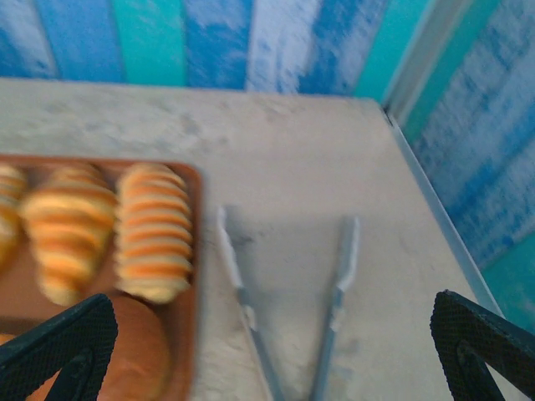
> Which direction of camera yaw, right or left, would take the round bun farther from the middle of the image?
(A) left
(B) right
B
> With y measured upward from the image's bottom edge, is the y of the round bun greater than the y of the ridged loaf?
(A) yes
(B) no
B
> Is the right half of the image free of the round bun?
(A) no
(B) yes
B
